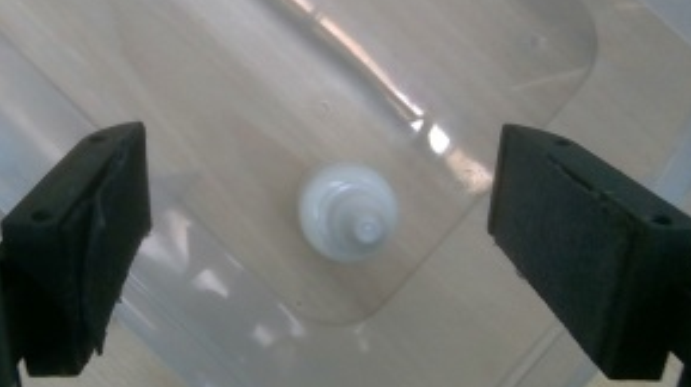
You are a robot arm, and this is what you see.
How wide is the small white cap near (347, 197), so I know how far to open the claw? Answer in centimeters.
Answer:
about 3.9 centimeters
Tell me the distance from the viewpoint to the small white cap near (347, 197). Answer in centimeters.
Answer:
about 21.5 centimeters
